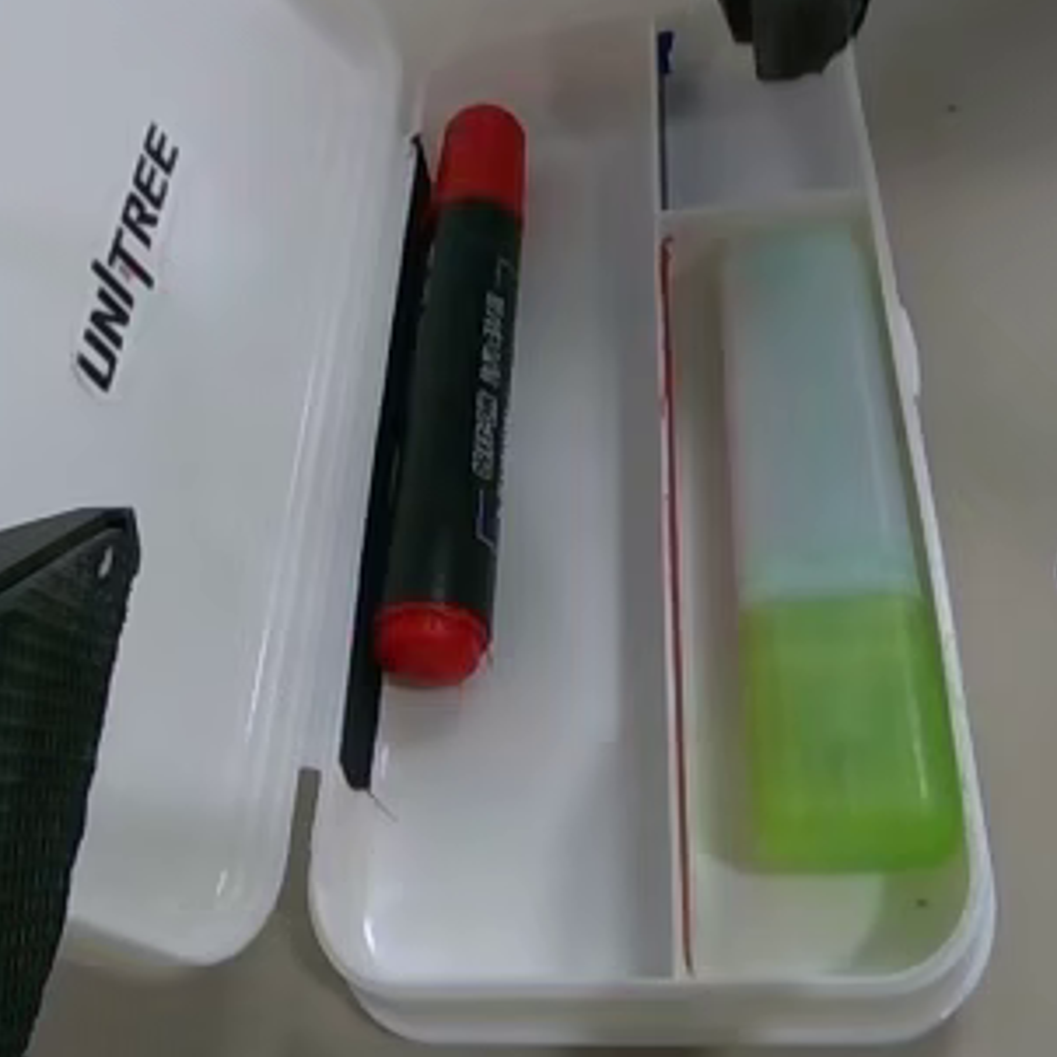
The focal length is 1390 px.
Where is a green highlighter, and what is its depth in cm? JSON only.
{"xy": [845, 705], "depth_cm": 19.7}
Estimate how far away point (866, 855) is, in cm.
18.3
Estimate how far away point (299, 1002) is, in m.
0.193
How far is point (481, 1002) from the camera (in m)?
0.184
